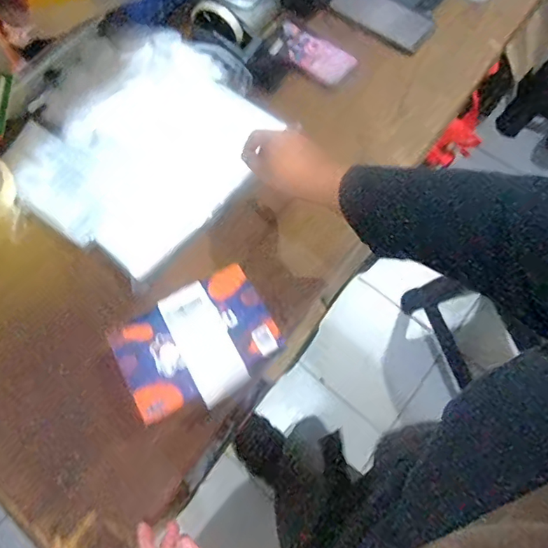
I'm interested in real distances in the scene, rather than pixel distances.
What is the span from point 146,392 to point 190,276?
6.80 inches

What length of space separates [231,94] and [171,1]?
0.658 ft

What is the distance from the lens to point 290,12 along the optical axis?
2.588 ft

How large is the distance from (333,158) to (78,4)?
0.43 metres

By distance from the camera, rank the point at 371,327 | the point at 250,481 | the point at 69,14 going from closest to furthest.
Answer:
the point at 69,14
the point at 250,481
the point at 371,327

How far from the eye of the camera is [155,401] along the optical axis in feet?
1.80

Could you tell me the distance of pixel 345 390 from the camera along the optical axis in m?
1.40

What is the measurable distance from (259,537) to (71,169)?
0.99 meters

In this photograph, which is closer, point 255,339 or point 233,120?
point 255,339

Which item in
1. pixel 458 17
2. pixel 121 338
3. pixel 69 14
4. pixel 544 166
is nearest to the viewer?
pixel 121 338

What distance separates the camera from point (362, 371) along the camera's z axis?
1.43m

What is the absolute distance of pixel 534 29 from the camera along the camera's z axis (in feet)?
4.51

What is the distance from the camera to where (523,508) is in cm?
23.3

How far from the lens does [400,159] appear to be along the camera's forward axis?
0.75 meters

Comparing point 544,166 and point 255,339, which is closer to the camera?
point 255,339

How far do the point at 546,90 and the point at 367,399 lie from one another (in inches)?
41.20

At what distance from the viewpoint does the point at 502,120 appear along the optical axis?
63.44 inches

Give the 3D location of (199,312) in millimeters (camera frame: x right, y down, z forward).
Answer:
(-89, 41, 575)

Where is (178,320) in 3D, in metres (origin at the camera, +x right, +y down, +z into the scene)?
(-0.111, 0.051, 0.571)

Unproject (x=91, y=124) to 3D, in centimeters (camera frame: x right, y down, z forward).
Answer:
(-27.1, -22.1, 68.1)

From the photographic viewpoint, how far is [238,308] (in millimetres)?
584

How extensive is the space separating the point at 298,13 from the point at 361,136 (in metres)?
0.25

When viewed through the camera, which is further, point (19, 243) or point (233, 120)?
point (233, 120)
